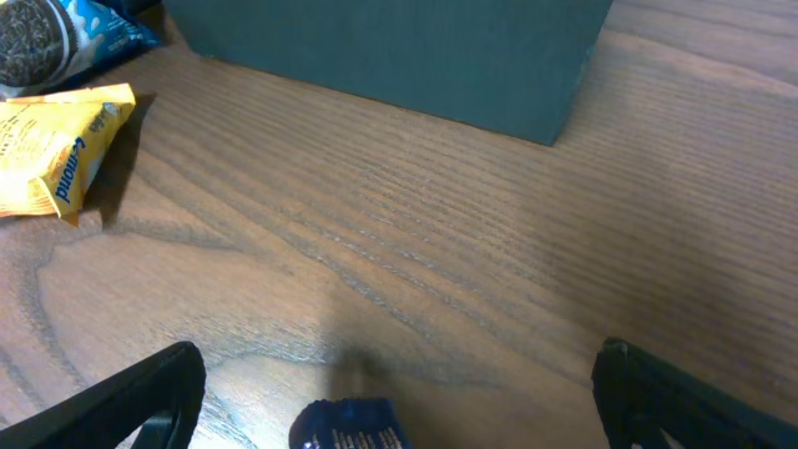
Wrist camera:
**Question:** By the rule that equal-sized things look smaller with distance, which of two equal-sized objects at these positions would seem smallest, the small blue packet at pixel [350, 423] or the Oreo packet at pixel [67, 38]? Return JSON.
**Answer:** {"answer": "the Oreo packet"}

**Question:** In this photo, which way should my eyes move to go from the Oreo packet at pixel [67, 38] to the small blue packet at pixel [350, 423], right or left? Return JSON.
**Answer:** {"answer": "right"}

**Question:** Ranking the objects by how close they appear to the image's bottom edge, closest first, does the Oreo packet at pixel [67, 38] rank above the small blue packet at pixel [350, 423]? Return JSON.
**Answer:** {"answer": "no"}

**Question:** Interpolating halfway from the small blue packet at pixel [350, 423] toward the small yellow packet at pixel [59, 126], is the new point to the right or left of where you started? Return JSON.
**Answer:** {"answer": "left"}

**Question:** Scanning this photo from top to bottom, which of the small blue packet at pixel [350, 423] or the Oreo packet at pixel [67, 38] do you reach last? Return JSON.
**Answer:** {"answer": "the small blue packet"}

